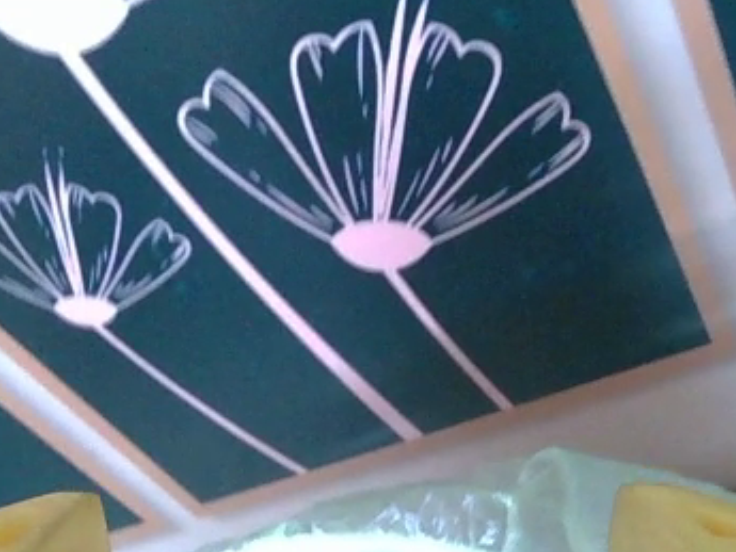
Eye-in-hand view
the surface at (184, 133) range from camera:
33.9 cm
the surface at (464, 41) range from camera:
31.3 cm
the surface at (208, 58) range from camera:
31.7 cm
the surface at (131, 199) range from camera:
36.2 cm
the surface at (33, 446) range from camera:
48.2 cm
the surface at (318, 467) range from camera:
49.4 cm
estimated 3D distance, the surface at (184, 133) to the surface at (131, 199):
4.4 cm
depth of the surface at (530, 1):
30.2 cm
